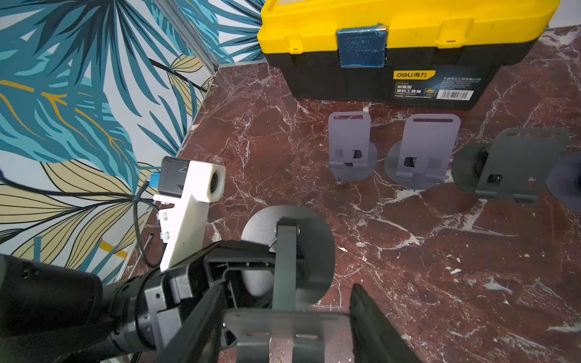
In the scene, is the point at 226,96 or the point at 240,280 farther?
the point at 226,96

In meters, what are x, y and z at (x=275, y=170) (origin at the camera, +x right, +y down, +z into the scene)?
(-0.021, -0.017, 0.428)

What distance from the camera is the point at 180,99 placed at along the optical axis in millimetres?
625

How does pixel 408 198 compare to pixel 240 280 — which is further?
pixel 408 198

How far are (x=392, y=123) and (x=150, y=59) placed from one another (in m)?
0.605

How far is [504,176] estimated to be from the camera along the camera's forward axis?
0.245m

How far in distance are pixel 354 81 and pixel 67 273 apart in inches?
16.49

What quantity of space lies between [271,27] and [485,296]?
0.460 meters

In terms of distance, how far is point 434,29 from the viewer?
235mm

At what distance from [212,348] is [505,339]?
0.335m

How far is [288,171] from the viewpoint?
41.5 centimetres

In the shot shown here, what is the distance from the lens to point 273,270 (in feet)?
0.518

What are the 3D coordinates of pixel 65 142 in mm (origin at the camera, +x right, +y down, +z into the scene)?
(-450, -68, 417)

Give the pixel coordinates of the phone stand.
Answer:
[302, 238]

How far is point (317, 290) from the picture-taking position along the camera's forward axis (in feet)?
0.554

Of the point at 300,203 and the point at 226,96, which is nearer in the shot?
the point at 300,203

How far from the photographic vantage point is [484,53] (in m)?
0.236

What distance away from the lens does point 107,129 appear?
1.556 feet
